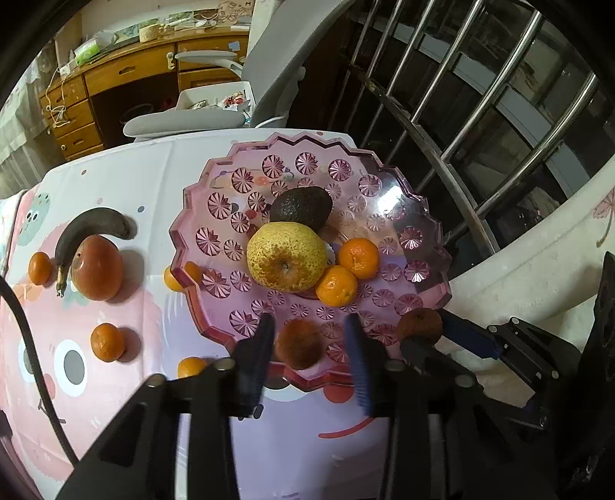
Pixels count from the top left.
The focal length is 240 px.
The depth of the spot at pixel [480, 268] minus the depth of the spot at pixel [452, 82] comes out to -8 centimeters.
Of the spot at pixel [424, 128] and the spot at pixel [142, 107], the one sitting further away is the spot at pixel [142, 107].
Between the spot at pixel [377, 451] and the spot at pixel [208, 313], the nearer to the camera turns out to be the spot at pixel [208, 313].
